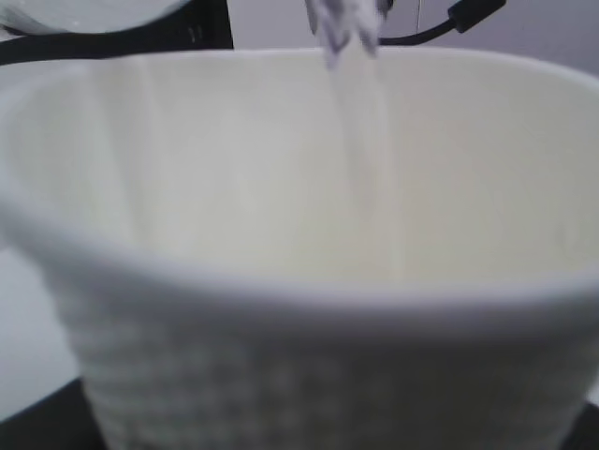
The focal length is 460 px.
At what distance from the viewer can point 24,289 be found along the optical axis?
1.396 feet

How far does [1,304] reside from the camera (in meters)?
0.41

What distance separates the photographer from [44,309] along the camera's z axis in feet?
1.31

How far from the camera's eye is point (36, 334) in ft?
1.22

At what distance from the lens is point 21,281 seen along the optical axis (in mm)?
436
